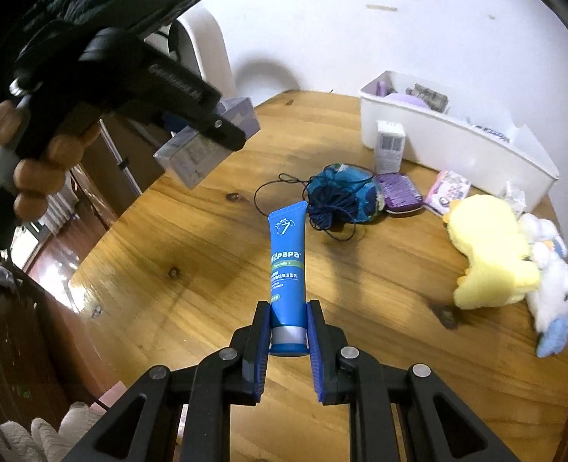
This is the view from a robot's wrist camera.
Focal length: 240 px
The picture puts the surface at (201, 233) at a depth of 250 millimetres.
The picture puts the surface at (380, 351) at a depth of 150 millimetres.
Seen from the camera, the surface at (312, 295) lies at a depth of 187 millimetres.
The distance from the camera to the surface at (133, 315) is 193 millimetres.
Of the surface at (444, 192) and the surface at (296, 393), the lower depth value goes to the surface at (296, 393).
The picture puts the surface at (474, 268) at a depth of 143 millimetres.
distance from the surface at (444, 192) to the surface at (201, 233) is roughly 274 millimetres
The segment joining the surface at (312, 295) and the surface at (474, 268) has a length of 141 millimetres.
